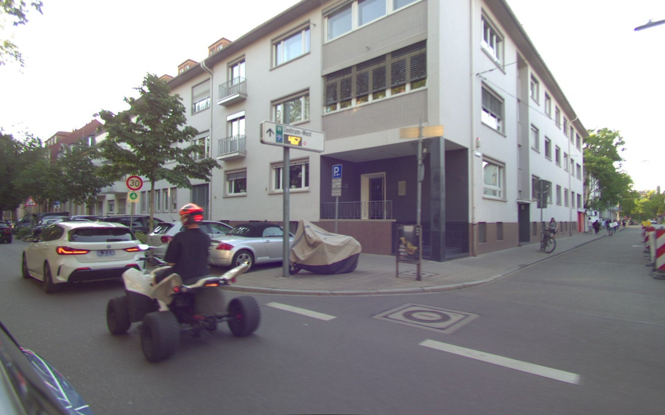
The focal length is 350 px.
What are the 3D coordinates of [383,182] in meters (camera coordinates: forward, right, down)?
(16.11, 2.62, -1.10)

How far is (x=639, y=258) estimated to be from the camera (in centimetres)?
1314

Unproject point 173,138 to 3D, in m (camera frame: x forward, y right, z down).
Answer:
(13.47, -6.00, -2.58)

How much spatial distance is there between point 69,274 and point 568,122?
37.4m

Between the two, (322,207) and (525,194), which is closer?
(322,207)

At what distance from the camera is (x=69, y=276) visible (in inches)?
255

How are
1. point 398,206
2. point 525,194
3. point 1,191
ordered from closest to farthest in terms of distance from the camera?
point 398,206 < point 525,194 < point 1,191

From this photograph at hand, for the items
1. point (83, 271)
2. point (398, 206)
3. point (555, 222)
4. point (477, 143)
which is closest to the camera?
point (83, 271)

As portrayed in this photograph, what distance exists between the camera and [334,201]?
15508mm

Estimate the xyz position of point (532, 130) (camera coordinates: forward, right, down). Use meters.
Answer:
(21.74, 12.94, -4.66)

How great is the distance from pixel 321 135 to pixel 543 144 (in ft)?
68.0

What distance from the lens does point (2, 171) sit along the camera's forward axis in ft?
112

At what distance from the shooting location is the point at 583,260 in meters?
12.5

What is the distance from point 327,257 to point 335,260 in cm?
29

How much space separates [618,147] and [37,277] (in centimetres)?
6749

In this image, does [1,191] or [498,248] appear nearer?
[498,248]

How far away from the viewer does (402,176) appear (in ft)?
48.9

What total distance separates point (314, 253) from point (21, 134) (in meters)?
41.4

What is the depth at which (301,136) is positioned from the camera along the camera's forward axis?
27.9ft

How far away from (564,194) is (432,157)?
70.4 feet

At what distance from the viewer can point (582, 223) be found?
37.2m

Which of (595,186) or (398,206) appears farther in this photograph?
(595,186)

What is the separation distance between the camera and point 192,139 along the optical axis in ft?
42.3
